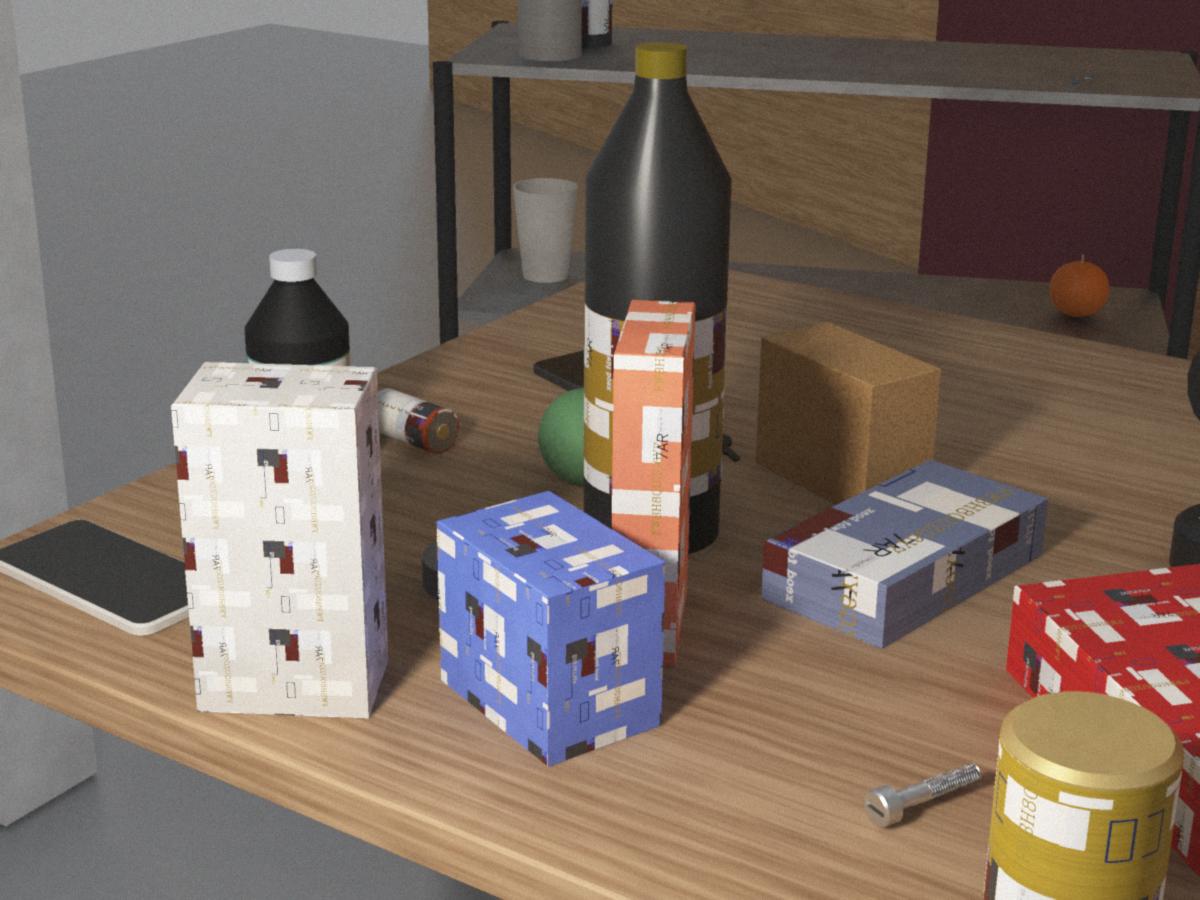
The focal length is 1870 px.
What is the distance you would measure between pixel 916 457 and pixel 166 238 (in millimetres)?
3463

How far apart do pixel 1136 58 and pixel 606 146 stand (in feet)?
3.857

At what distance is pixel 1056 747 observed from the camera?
30.05 inches

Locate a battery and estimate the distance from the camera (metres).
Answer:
[416, 421], 1.314 metres

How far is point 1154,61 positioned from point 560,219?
693 mm

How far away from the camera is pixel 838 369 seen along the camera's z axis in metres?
1.220

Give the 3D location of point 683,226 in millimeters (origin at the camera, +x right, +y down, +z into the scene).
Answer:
(49, -131, 1092)

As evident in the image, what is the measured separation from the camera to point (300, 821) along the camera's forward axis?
86.72 inches

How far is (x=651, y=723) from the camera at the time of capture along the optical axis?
0.981 metres

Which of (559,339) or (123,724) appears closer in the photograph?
(123,724)

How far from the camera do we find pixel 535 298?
218.2 centimetres

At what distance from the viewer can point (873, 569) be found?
1.069 m

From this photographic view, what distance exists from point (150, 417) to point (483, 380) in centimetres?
204.8

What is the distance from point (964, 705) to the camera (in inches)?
39.73

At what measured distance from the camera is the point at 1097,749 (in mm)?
762

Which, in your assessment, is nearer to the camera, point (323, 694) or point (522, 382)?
point (323, 694)

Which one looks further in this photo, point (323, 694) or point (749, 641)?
point (749, 641)

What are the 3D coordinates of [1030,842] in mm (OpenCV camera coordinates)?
(177, 161, 767)
